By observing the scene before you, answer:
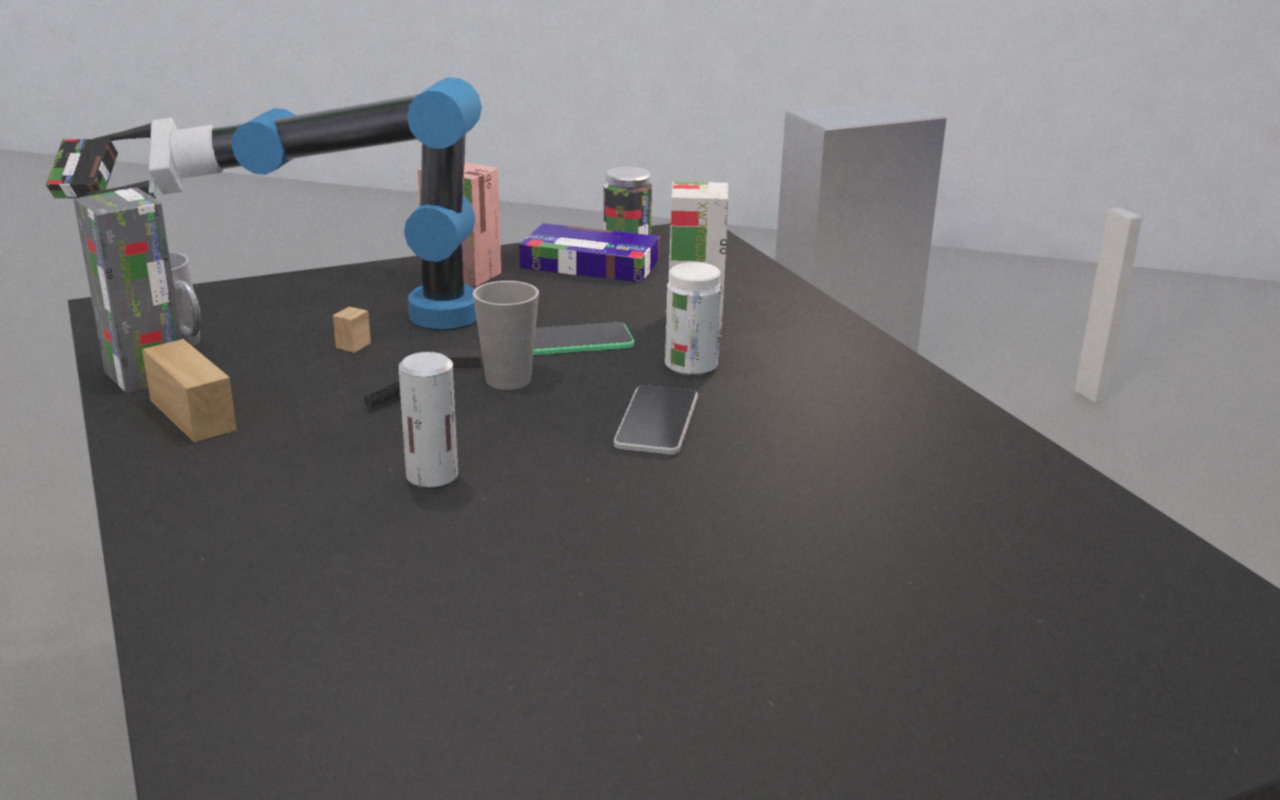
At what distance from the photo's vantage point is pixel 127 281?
57.58 inches

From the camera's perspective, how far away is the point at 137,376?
1.51 meters

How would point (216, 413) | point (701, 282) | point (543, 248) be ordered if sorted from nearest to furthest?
1. point (216, 413)
2. point (701, 282)
3. point (543, 248)

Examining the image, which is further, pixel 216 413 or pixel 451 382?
pixel 216 413

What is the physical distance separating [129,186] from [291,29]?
133.11 inches

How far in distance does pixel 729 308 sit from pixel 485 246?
36.0 centimetres

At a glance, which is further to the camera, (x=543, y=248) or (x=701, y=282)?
(x=543, y=248)

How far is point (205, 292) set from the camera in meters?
1.80

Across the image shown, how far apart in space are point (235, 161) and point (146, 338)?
1.102ft

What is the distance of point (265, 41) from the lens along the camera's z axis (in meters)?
4.88

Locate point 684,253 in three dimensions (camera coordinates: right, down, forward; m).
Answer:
(0.057, -0.187, 1.644)

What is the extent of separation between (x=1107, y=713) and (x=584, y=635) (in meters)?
0.43

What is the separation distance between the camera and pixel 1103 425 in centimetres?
330.9

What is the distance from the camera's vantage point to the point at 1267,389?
352.2cm

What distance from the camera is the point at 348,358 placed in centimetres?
161.1

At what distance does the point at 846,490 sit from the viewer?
134.0 cm

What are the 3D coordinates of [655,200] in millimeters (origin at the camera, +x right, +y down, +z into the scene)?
(57, -733, 4739)
